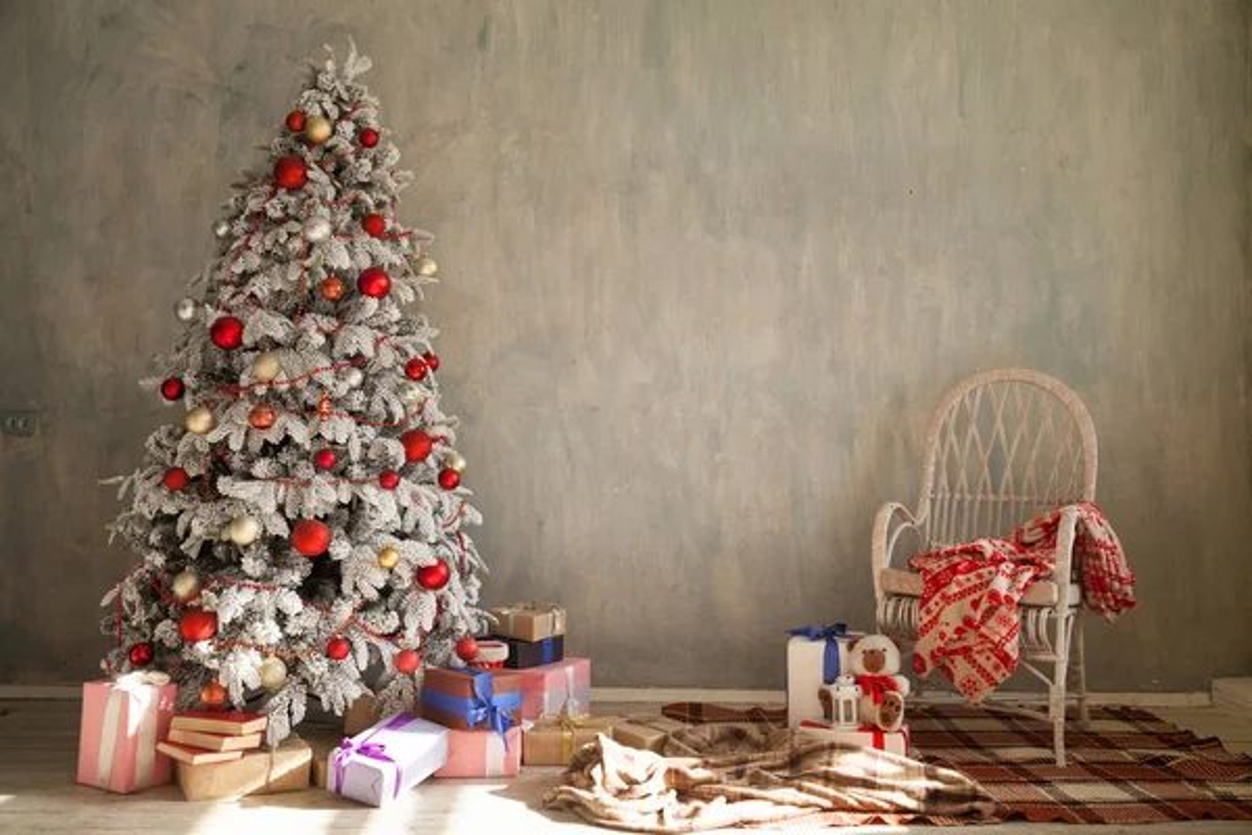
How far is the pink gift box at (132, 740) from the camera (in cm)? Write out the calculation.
Edges: (125, 675), (125, 794)
Real size ~ 28.4 cm
Apparent size = 794 - 675 = 119 px
Focal length ~ 1170 px
Distance = focal length * real size / apparent size = 1170 * 28.4 / 119 = 279.2 cm
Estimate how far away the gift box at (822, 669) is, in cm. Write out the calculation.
Edges: (820, 627), (820, 720)
Real size ~ 25.4 cm
Apparent size = 720 - 627 = 93 px
Distance = focal length * real size / apparent size = 1170 * 25.4 / 93 = 319.5 cm
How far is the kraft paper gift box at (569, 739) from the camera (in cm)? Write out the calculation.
Edges: (522, 737), (611, 733)
Real size ~ 23.4 cm
Apparent size = sqrt((611 - 522)**2 + (737 - 733)**2) = 89 px
Distance = focal length * real size / apparent size = 1170 * 23.4 / 89 = 307.6 cm
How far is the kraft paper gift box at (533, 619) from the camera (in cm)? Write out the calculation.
Edges: (490, 627), (566, 627)
Real size ~ 21.9 cm
Apparent size = 566 - 490 = 76 px
Distance = focal length * real size / apparent size = 1170 * 21.9 / 76 = 337.1 cm
